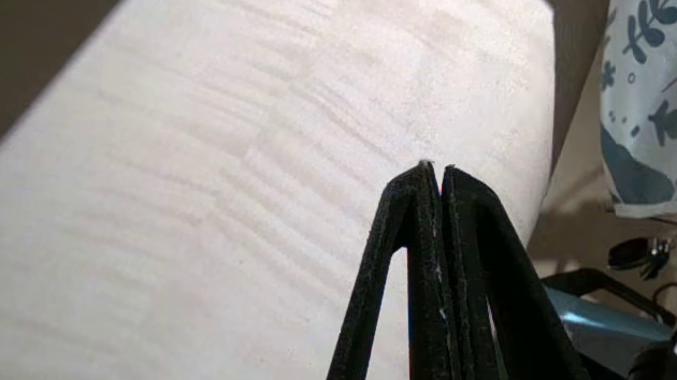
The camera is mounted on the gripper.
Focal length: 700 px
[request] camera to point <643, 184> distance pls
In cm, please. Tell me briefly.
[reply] Point <643, 184> has a depth from the camera of 26.6 cm.
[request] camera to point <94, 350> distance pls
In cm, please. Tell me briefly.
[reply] Point <94, 350> has a depth from the camera of 24.4 cm.
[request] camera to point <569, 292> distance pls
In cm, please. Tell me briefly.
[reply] Point <569, 292> has a depth from the camera of 88.6 cm.
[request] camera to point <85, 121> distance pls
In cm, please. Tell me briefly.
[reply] Point <85, 121> has a depth from the camera of 28.0 cm.
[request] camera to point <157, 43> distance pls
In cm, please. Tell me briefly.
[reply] Point <157, 43> has a depth from the camera of 30.2 cm.
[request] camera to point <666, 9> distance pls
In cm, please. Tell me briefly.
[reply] Point <666, 9> has a depth from the camera of 26.7 cm.
